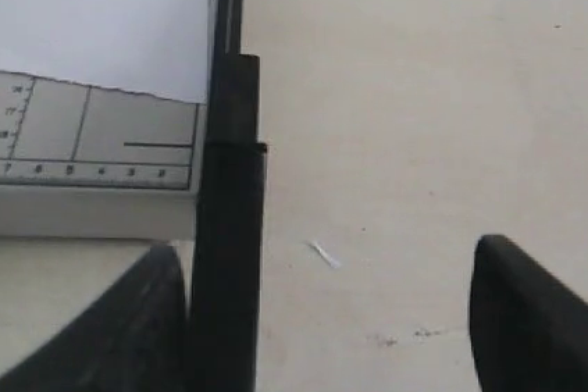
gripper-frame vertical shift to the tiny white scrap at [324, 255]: down: 7.8cm
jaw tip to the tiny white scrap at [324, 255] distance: 15.6cm
